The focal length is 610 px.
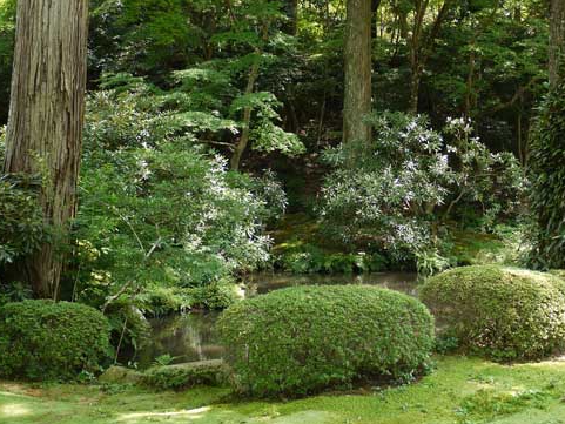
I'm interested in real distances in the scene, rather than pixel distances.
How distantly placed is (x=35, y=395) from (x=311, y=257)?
795 centimetres

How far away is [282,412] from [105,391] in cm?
175

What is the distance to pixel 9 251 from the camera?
5.60m

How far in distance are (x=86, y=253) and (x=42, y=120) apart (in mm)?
1599

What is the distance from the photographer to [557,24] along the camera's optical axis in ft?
23.7

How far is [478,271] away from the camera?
18.0 feet

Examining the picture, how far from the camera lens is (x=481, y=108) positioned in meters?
16.7

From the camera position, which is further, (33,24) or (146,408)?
(33,24)

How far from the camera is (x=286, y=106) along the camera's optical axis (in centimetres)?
1847

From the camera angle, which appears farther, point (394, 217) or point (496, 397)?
point (394, 217)

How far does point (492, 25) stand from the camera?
15.4 meters

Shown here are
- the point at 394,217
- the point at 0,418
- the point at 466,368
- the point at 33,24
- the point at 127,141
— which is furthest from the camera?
the point at 394,217

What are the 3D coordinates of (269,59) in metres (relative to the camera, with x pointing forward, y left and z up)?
(14.25, 0.29, 3.58)

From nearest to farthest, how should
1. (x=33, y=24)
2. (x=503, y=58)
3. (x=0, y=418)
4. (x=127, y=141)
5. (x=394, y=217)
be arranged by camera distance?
(x=0, y=418)
(x=33, y=24)
(x=127, y=141)
(x=394, y=217)
(x=503, y=58)

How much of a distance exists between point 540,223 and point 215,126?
679cm

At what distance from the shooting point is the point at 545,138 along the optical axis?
710 centimetres

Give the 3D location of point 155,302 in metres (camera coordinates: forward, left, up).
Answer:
(9.36, 1.84, -1.32)

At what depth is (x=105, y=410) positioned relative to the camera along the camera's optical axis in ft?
14.0

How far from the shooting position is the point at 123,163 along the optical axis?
28.8ft

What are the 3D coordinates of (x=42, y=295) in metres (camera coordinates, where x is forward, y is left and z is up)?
(6.44, 2.36, -0.82)

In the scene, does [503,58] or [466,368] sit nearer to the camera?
[466,368]

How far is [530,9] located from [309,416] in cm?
1623

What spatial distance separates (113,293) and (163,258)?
0.88m
